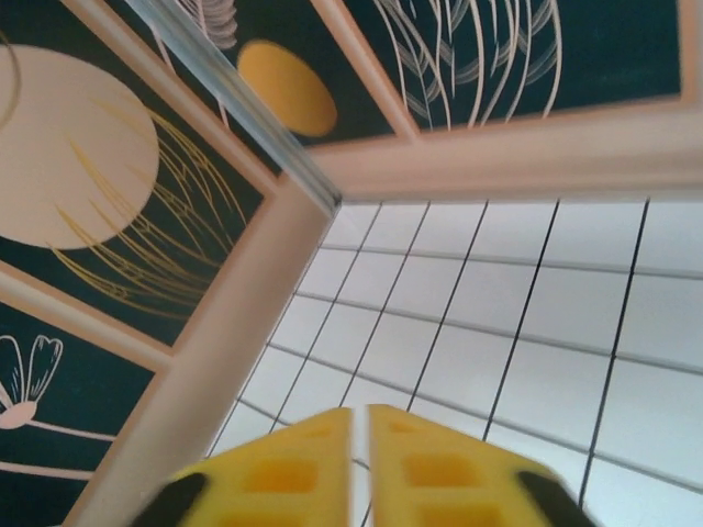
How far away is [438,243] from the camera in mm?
648

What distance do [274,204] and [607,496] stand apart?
2.146 ft

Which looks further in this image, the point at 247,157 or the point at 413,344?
the point at 247,157

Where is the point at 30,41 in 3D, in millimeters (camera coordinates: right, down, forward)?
(-394, -278, 528)

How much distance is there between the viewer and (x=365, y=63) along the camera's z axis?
1.841 ft

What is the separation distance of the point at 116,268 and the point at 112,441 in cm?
25.9

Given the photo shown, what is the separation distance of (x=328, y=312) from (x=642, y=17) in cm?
52.3

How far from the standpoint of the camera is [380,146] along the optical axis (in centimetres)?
70.0

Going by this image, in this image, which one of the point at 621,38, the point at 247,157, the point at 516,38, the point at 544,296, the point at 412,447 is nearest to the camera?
the point at 412,447

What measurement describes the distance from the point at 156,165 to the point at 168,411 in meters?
0.388

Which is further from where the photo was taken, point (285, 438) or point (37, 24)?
point (37, 24)

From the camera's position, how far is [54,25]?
0.543 meters

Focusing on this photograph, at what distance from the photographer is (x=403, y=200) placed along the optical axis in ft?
2.451

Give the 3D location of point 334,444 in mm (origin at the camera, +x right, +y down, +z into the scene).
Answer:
(-3, 29, 72)

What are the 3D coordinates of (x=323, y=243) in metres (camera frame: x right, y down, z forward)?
(-0.051, -0.046, 0.806)

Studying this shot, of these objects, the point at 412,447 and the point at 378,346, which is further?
the point at 378,346

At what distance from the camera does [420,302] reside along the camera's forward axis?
1.993 feet

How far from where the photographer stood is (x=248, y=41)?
61.9cm

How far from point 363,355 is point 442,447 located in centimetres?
55.1

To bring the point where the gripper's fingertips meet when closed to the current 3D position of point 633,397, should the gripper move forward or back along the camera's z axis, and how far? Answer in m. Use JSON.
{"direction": "forward", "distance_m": 0.314}

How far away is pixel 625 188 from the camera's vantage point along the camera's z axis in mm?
527

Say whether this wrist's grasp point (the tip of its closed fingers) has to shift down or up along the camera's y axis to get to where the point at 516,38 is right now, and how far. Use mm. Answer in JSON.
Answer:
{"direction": "up", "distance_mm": 271}

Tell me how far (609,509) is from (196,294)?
2.009 feet

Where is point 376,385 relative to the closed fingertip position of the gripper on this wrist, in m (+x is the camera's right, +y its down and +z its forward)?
(0.031, 0.122, 0.481)

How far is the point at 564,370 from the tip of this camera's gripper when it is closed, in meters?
0.431

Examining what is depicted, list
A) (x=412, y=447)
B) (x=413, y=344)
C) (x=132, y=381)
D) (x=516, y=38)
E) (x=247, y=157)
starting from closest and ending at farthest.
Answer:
(x=412, y=447), (x=516, y=38), (x=413, y=344), (x=132, y=381), (x=247, y=157)

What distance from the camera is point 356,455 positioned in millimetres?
532
